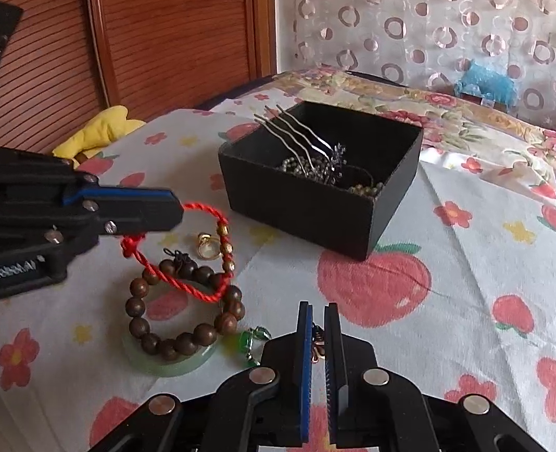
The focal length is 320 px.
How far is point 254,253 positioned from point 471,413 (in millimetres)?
194

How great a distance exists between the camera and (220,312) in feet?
0.656

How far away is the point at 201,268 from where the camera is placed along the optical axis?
0.214 metres

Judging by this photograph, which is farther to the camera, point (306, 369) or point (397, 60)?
point (397, 60)

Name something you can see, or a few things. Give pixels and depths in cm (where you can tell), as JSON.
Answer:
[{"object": "green jade bangle", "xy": [169, 365]}, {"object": "strawberry-print cloth", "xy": [476, 300], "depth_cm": 18.3}, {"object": "brown wooden bead bracelet", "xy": [185, 305]}, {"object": "red cord bracelet", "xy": [203, 250]}, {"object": "green-and-silver trinket", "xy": [252, 339], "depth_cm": 17.7}]

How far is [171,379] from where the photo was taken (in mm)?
168

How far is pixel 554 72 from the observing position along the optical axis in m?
1.164

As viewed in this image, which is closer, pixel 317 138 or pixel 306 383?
pixel 306 383

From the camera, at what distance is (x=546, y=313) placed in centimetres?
16.2

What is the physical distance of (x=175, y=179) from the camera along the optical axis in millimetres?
329

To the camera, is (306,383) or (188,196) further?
(188,196)

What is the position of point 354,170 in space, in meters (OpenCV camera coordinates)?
(0.071, -0.052, 0.290)

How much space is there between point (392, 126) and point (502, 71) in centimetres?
187.7

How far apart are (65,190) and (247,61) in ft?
4.398

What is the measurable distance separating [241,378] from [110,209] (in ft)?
0.310

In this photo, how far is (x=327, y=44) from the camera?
6.399 feet

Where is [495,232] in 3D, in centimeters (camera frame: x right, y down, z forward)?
(18.3, 0.5, 22.7)

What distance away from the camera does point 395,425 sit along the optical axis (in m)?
0.057
